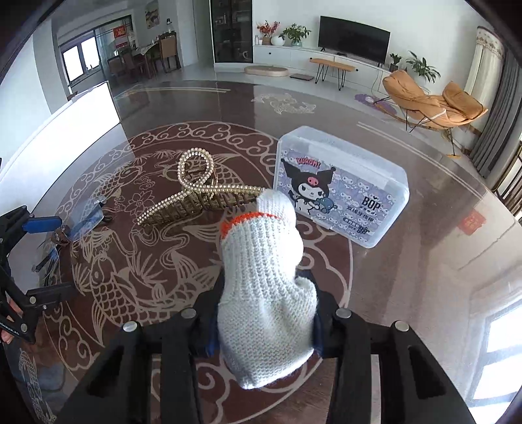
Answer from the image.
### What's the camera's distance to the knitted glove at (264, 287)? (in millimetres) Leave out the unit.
82

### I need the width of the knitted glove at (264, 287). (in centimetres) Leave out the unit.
4.2

